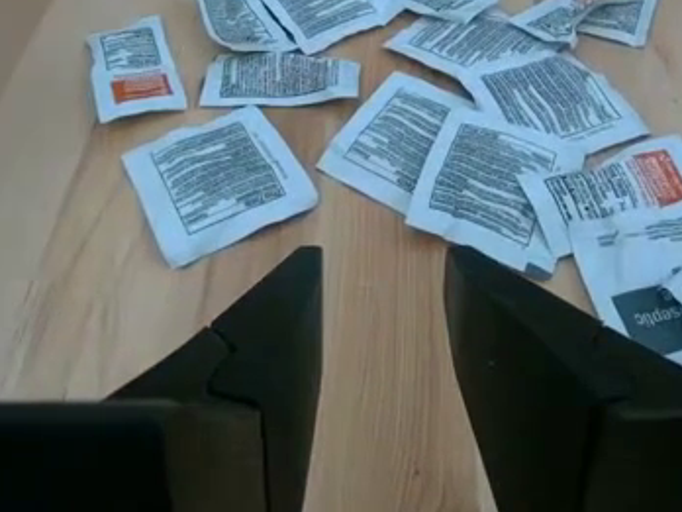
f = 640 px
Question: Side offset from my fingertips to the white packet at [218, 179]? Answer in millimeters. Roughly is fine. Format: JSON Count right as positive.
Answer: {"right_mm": -48}

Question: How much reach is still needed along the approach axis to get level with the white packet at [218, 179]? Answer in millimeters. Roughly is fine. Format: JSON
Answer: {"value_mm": 104}

